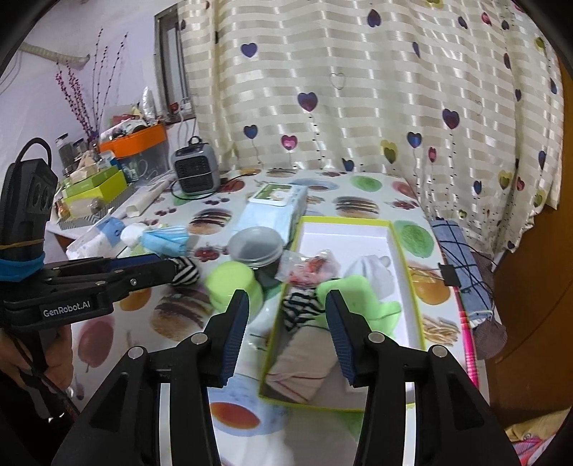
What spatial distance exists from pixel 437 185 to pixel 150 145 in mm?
1022

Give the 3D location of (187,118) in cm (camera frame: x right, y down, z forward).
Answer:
(-37.5, -46.8, 69.4)

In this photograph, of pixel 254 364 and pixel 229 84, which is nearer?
pixel 254 364

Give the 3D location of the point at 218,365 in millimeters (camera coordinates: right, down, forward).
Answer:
(-24, 45, 67)

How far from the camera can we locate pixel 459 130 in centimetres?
44.7

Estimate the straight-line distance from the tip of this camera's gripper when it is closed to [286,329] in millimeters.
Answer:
96

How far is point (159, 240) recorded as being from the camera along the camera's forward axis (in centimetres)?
32.3

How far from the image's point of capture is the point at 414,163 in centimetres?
53.0

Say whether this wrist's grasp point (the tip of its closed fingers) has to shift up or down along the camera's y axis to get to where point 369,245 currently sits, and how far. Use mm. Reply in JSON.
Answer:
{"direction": "up", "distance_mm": 29}

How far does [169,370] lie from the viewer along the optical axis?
0.063 m

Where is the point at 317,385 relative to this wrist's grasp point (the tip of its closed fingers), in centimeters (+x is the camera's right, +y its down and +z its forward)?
(2.6, 8.3, 2.3)

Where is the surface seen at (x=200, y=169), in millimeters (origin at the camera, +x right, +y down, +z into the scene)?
(-211, -175, 499)

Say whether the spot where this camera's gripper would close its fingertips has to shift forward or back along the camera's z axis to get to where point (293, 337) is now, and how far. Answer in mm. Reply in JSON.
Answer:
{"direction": "forward", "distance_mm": 60}

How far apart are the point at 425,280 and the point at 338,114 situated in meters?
0.496

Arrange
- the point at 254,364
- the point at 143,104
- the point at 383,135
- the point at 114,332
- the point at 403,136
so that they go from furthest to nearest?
the point at 143,104 > the point at 383,135 > the point at 403,136 > the point at 114,332 > the point at 254,364

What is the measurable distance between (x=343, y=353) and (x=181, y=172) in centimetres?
55.1

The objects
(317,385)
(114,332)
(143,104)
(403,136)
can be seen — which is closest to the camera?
(317,385)

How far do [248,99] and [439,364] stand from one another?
2.330 ft

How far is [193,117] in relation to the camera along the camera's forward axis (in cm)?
69.1

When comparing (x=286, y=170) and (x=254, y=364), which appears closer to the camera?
(x=254, y=364)

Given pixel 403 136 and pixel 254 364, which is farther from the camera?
pixel 403 136

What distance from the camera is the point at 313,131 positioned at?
2.030 ft

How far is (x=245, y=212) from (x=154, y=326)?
0.216 metres

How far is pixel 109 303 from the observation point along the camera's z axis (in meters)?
0.092

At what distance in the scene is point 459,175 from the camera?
52.9cm

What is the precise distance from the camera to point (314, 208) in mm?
450

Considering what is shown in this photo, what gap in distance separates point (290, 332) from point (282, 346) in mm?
17
